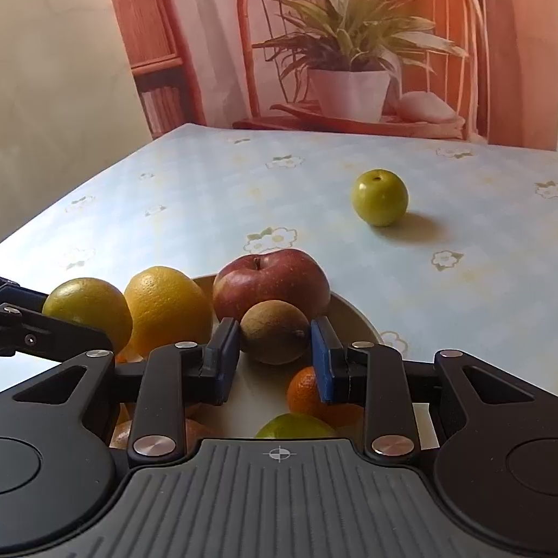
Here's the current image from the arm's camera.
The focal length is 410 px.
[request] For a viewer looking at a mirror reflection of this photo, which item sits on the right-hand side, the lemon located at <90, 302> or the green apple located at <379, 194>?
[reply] the lemon
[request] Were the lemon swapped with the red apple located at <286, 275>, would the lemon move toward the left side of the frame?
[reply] no
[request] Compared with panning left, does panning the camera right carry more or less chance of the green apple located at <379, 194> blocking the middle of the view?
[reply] more
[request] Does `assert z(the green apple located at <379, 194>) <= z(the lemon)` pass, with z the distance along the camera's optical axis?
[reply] no
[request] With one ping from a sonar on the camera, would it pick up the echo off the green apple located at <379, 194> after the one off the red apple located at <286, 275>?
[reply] yes
